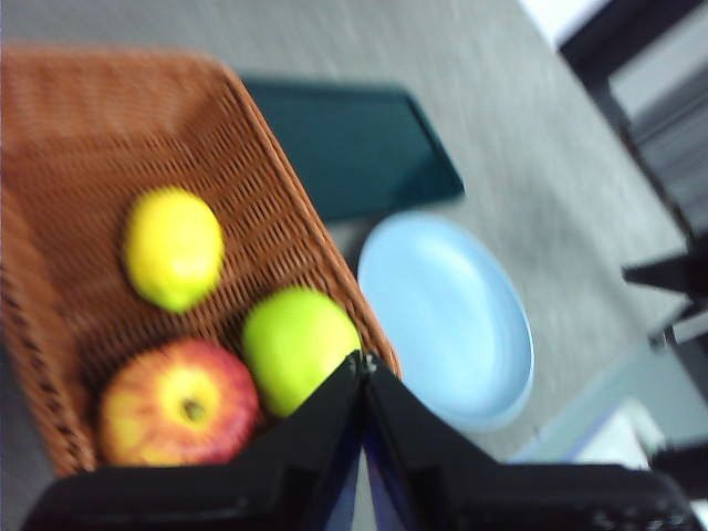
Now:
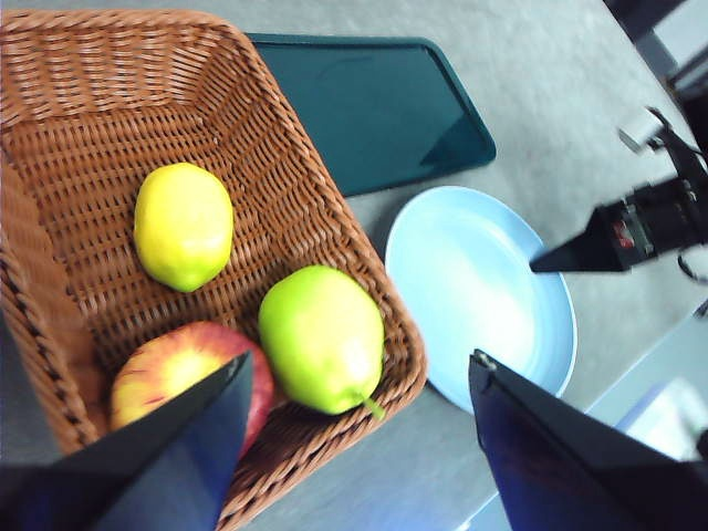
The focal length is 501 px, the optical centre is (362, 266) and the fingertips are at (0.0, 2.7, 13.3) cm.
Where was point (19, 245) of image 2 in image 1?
[17, 263]
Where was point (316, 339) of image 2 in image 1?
[300, 357]
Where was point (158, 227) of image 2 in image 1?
[150, 249]
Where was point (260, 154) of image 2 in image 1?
[246, 183]
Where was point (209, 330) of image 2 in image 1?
[198, 346]
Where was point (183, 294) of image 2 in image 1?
[168, 313]
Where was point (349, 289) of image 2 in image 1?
[330, 310]
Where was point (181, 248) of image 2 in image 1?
[172, 269]
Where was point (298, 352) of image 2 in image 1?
[281, 370]
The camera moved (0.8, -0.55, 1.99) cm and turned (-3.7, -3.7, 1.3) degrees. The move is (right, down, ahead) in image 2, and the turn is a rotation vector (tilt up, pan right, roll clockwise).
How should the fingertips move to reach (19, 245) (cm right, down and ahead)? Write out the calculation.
Match in image 1: (17, 263)
Lens distortion: small
With the camera's turn undone = (17, 263) rotated by (3.7, 3.7, -1.3) degrees = (62, 239)
Disparity in x = 62 - 19 = 43 px
Pixels from centre = 62 - 362 = -300 px
Depth = (focal length * move right - pixels from centre * move ahead) / disparity = (501 * 0.8 - (-300) * 1.99) / 43 = (400.8 - (-597)) / 43 = 997.8 / 43 = 23.2 cm
Right of the camera = (x - centre x) * depth / focal length = (19 - 362) * 23.2 / 501 = -15.9 cm
Down from the camera = (y - centre y) * depth / focal length = (245 - 266) * 23.2 / 501 = -1.0 cm
Offset = (right, down, depth) - fingertips = (-15.9, -1.0, 23.2) - (0.0, 2.7, 13.3) = (-15.9, -3.7, 9.9) cm
Between the fingers? no
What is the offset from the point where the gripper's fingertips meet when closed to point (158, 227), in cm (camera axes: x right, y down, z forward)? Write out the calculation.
Match in image 1: (150, 249)
Lens distortion: small
With the camera's turn undone = (150, 249) rotated by (3.7, 3.7, -1.3) degrees = (186, 222)
Disparity in x = 186 - 158 = 28 px
Pixels from centre = 186 - 362 = -176 px
Depth = (focal length * move right - pixels from centre * move ahead) / disparity = (501 * 0.8 - (-176) * 1.99) / 28 = (400.8 - (-350.24)) / 28 = 751.04 / 28 = 26.8 cm
Right of the camera = (x - centre x) * depth / focal length = (158 - 362) * 26.8 / 501 = -10.9 cm
Down from the camera = (y - centre y) * depth / focal length = (227 - 266) * 26.8 / 501 = -2.1 cm
Offset = (right, down, depth) - fingertips = (-10.9, -2.1, 26.8) - (0.0, 2.7, 13.3) = (-10.9, -4.8, 13.5) cm
Between the fingers? no
